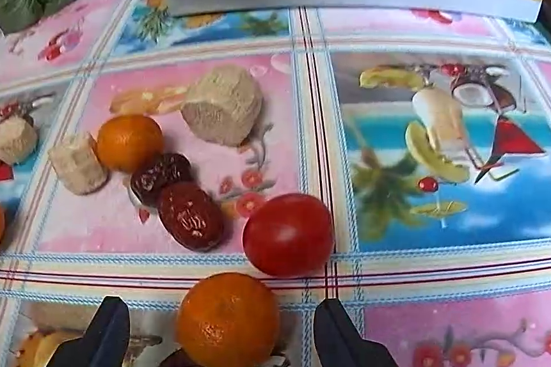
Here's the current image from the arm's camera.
The red date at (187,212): which way does the tomato at (287,238) have to move to get there, right or left?
=> Left.
Is the red date less wide than 1 centimetre? Answer yes or no.
=> No.
Does the tomato at (287,238) come in narrower than 1 centimetre? Answer yes or no.
=> No.
